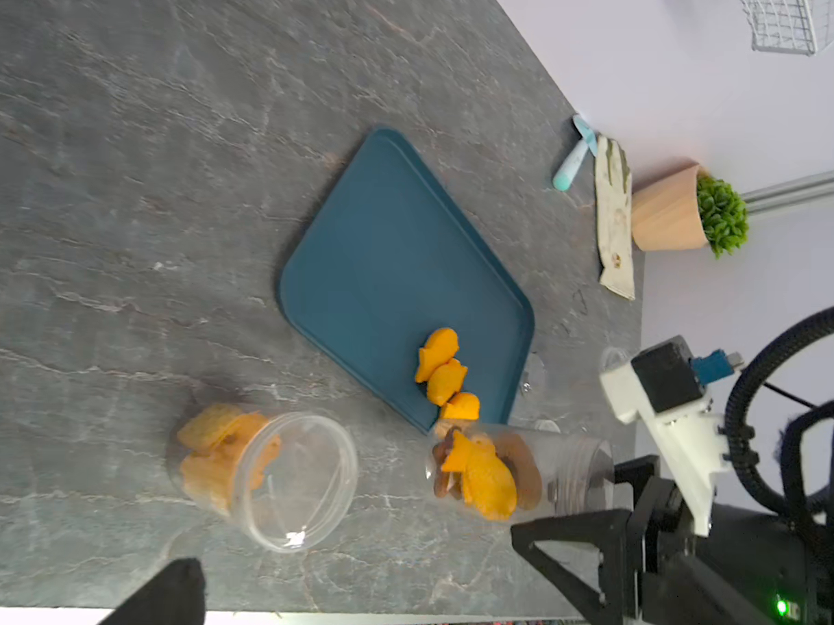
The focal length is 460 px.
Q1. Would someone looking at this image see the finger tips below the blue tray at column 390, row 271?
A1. yes

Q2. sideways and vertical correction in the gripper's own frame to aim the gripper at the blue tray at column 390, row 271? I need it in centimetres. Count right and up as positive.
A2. (-2.8, -6.8)

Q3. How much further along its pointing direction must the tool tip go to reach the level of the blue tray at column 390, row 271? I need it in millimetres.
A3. 350

